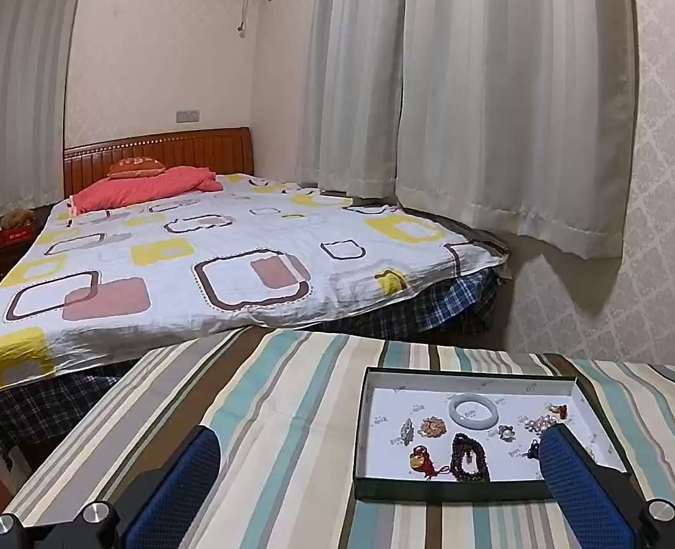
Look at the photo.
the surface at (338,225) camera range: 1.25 m
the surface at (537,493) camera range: 0.32 m
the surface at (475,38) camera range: 0.98 m
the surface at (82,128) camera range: 2.07 m
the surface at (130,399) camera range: 0.50 m
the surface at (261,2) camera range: 2.43 m
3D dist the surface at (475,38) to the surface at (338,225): 0.75 m
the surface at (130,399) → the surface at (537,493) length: 0.56 m
